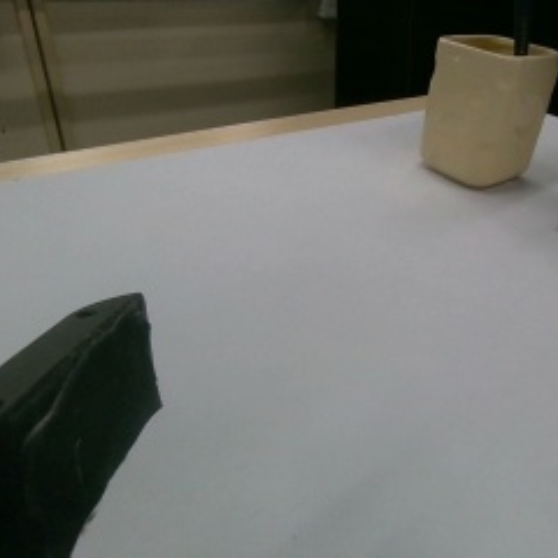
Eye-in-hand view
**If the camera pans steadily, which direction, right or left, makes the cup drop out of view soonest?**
left

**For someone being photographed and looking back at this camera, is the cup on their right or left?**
left

